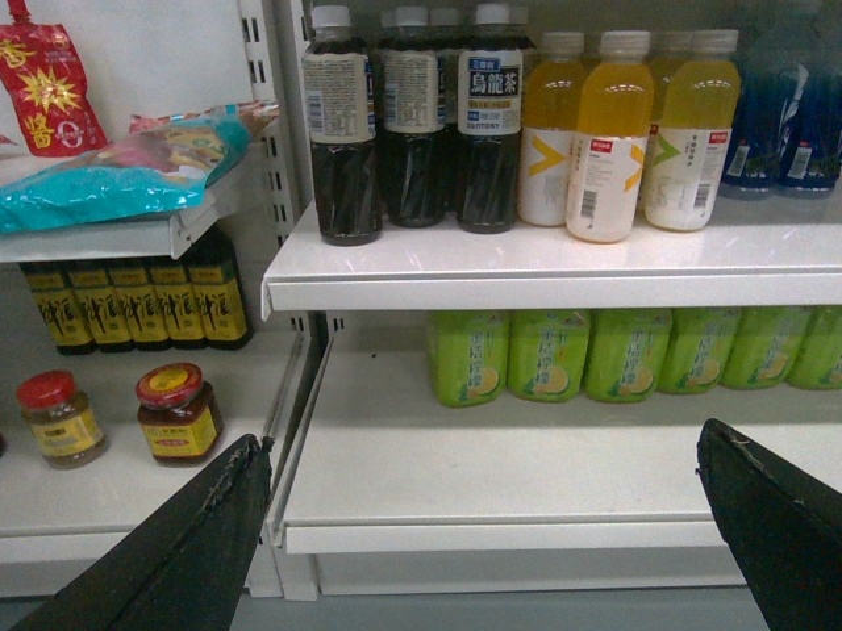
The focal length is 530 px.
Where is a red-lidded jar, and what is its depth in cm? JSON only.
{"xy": [179, 420], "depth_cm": 60.1}
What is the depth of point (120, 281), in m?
0.793
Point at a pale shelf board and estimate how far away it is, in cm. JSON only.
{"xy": [401, 472], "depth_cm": 63.2}
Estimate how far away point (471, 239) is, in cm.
54.6
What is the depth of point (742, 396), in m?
0.730
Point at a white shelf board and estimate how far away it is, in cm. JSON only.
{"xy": [471, 272], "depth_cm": 48.0}
